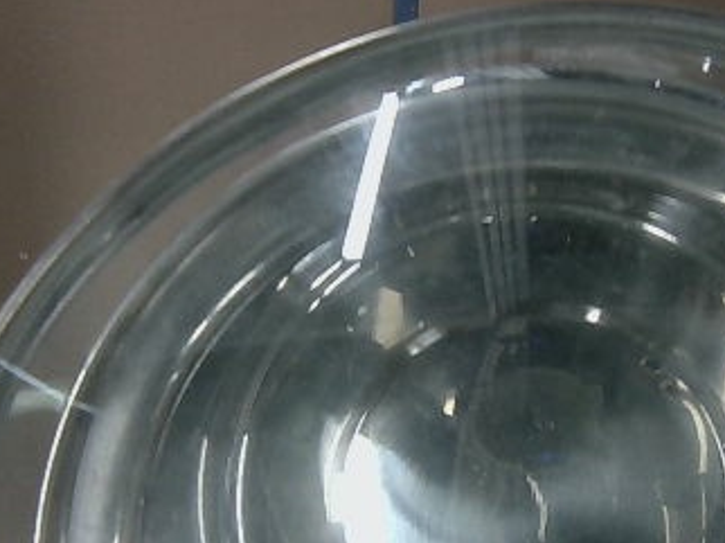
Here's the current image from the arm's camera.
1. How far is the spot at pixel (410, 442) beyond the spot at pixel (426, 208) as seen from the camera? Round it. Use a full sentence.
Measured from the camera, the spot at pixel (410, 442) sits behind the spot at pixel (426, 208) by 4 centimeters.
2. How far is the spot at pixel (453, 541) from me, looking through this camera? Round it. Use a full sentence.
The distance between the lens and the spot at pixel (453, 541) is 29 centimeters.
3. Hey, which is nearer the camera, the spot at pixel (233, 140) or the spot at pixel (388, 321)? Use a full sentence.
Of the spot at pixel (233, 140) and the spot at pixel (388, 321), the one in front from the camera's view is the spot at pixel (233, 140).
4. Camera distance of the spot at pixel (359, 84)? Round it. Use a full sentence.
The camera sees the spot at pixel (359, 84) at a depth of 21 centimeters.
